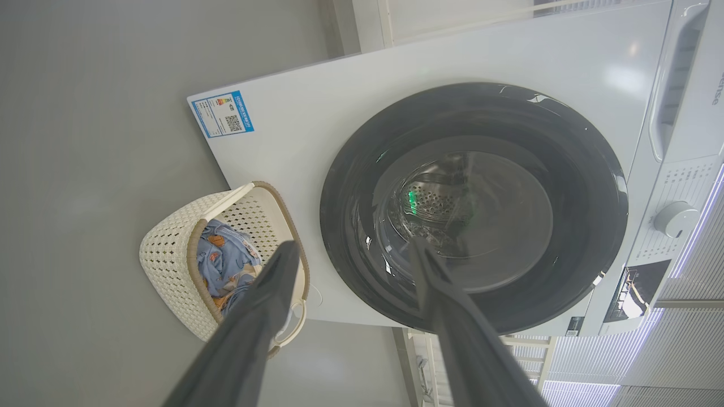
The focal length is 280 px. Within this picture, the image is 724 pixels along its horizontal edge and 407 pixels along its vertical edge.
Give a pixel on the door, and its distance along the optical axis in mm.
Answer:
(350, 186), 454 mm

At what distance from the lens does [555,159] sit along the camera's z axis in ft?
1.252

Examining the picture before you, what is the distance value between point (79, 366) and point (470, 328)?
0.470 meters

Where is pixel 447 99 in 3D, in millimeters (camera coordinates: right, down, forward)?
(107, -122, 346)

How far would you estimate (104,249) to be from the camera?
1.166 ft

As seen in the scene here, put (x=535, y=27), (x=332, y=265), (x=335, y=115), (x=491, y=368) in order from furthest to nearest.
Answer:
(x=332, y=265) > (x=335, y=115) > (x=535, y=27) > (x=491, y=368)

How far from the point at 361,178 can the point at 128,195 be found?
1.104 feet

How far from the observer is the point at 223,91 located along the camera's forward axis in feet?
1.462

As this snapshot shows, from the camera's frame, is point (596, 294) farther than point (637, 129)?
Yes

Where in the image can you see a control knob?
(676, 217)

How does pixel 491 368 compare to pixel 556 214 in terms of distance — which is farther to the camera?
pixel 556 214

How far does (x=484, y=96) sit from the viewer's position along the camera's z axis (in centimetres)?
33.4

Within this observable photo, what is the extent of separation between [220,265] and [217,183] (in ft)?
0.612

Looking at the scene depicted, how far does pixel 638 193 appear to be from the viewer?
384 mm

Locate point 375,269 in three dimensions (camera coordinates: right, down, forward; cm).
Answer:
(2.7, 14.0, 53.9)

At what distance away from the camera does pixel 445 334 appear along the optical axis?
76 mm

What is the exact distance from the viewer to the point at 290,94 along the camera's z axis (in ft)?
1.387

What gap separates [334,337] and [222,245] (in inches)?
27.44

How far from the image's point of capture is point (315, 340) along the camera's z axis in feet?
2.809

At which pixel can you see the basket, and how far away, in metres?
[169, 265], 0.372 metres
